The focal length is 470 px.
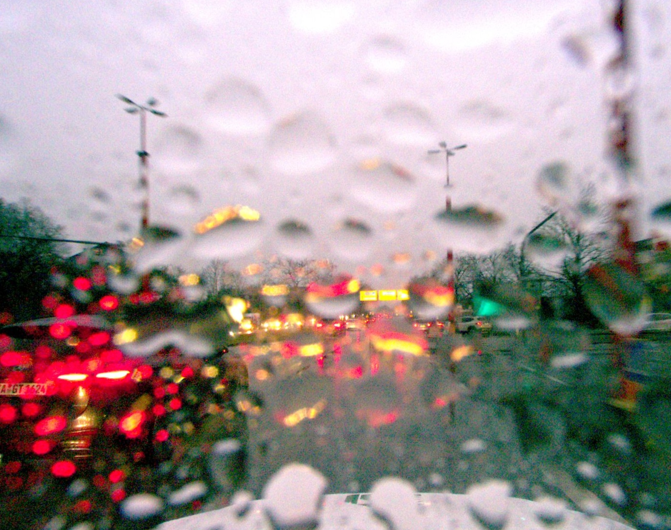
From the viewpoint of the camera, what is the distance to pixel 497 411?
23.3 feet

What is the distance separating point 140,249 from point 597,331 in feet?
75.6

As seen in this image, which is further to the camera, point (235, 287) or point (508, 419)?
point (235, 287)

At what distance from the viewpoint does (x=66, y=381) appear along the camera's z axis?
12.9 ft

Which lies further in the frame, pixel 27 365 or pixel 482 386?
pixel 482 386

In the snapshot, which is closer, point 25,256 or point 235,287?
point 235,287

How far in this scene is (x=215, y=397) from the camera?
261 inches

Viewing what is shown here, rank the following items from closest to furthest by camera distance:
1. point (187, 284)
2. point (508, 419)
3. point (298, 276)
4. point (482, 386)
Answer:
point (508, 419)
point (482, 386)
point (187, 284)
point (298, 276)

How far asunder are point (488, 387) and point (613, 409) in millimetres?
4031

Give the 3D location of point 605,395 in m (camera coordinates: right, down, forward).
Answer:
(3.68, 1.75, 5.91)

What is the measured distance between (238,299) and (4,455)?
24.2 meters

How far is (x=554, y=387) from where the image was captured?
359 inches

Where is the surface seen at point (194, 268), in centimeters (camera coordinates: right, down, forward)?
(-770, 29, 2701)

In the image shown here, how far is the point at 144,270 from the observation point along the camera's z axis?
24814 millimetres

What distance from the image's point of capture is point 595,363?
20.0 feet

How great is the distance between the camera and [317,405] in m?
8.11

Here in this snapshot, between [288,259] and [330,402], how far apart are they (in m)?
52.3

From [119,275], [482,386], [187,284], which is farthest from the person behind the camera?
[187,284]

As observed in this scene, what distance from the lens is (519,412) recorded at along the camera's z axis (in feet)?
22.2

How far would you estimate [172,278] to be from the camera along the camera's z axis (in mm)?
26682

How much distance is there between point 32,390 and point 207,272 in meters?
23.9

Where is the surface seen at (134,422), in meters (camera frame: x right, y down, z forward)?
(-1.87, 1.48, 4.46)

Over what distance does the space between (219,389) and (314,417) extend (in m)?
1.45
